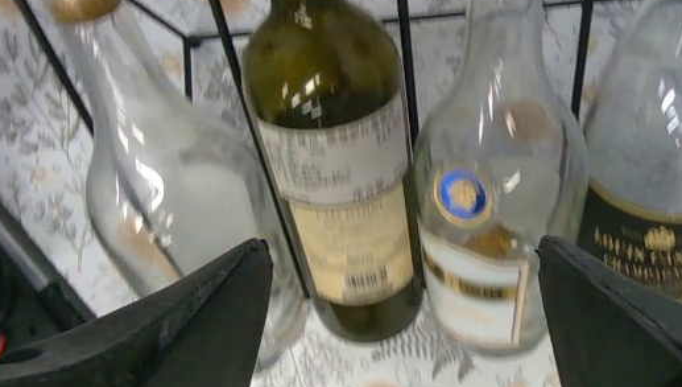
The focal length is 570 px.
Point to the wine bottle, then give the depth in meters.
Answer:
[329,118], 0.245 meters

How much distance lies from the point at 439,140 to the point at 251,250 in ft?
0.476

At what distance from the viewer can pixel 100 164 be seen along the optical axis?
28.3cm

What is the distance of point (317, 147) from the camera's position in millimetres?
253

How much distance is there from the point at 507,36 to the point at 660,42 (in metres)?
0.075

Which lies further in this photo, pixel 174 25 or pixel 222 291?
pixel 174 25

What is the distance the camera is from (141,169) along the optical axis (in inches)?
10.86

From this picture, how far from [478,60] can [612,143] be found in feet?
0.280

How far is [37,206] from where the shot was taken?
1.509 feet

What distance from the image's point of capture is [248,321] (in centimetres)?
13.2

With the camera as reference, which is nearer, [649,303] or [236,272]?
[649,303]

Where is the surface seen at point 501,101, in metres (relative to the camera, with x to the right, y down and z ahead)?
(0.070, -0.040, 0.241)

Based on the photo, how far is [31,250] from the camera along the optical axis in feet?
1.511

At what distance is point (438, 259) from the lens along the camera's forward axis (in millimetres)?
296

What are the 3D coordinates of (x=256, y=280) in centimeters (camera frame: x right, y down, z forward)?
(-1.9, 2.0, 13.8)

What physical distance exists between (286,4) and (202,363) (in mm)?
171

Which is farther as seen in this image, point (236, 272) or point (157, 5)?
point (157, 5)

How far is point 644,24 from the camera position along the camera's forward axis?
0.242 metres
